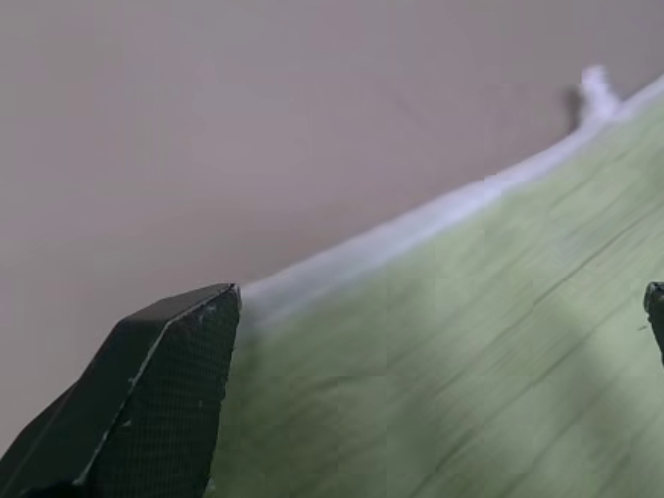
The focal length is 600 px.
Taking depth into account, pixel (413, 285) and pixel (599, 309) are 4.7 centimetres apart.
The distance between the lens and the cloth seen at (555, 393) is 12.5 centimetres.
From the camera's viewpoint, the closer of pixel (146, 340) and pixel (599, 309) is pixel (146, 340).
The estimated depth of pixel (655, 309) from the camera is 9.5 centimetres.
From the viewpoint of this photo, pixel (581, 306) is 14.1 centimetres away.
